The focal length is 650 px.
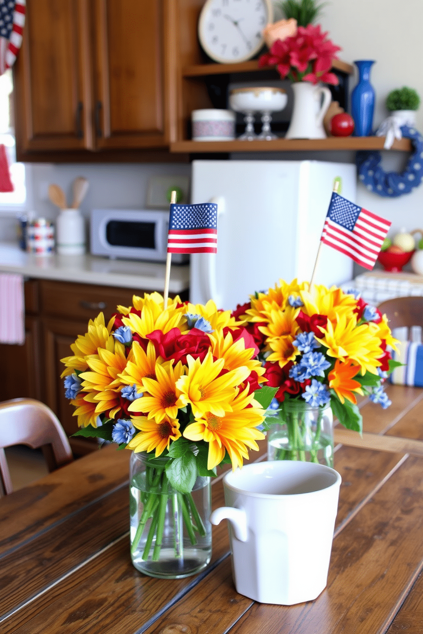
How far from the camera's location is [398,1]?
247 cm

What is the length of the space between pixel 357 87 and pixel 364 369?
1872 millimetres

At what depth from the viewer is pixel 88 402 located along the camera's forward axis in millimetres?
742

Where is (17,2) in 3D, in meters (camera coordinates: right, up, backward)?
(-0.88, 1.43, -2.96)

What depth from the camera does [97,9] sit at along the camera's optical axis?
2.71 metres

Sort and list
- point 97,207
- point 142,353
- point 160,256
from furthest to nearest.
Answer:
point 97,207 > point 160,256 > point 142,353

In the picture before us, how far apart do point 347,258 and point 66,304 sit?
121 centimetres

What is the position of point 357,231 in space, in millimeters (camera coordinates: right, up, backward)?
(238, 139, -1066)

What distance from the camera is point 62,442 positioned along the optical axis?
115cm

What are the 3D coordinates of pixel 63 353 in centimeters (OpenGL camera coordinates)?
(-66, -16, -290)

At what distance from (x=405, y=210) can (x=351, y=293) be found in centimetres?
174

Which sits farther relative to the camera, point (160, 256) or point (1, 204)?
point (1, 204)

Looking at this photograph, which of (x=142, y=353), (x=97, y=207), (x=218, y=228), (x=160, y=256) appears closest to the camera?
(x=142, y=353)

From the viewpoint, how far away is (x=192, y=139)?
2.61 metres

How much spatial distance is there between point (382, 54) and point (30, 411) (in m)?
2.08

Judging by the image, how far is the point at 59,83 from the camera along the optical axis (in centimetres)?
294

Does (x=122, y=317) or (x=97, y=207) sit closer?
(x=122, y=317)

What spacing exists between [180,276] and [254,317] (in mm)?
1776

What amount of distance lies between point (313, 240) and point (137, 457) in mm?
1700

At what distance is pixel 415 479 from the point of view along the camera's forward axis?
1071 millimetres

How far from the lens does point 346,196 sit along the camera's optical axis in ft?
8.34

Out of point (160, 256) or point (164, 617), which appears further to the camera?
point (160, 256)

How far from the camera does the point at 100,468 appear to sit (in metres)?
1.10
